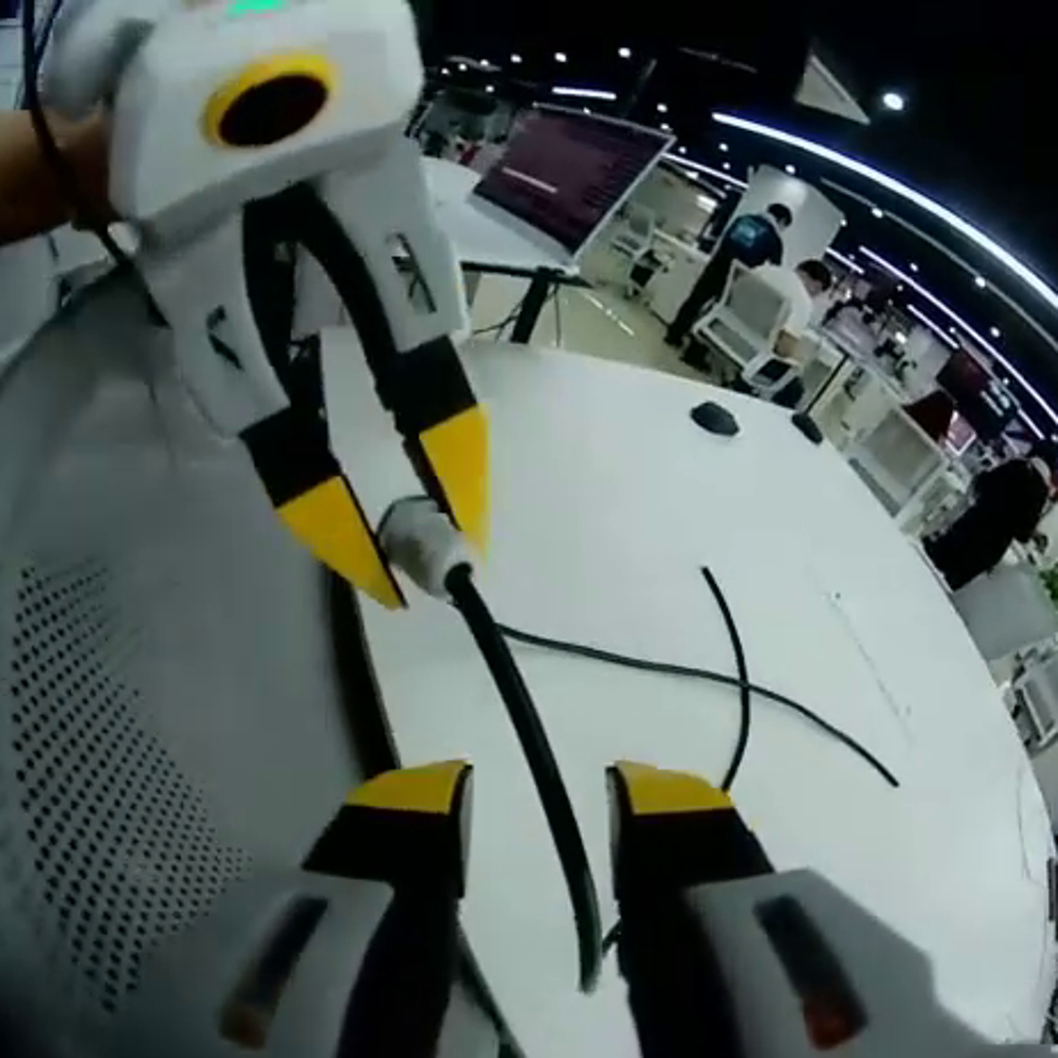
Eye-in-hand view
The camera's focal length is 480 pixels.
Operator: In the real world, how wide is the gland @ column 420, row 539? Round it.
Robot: 2 cm
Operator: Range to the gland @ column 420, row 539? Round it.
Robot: 12 cm
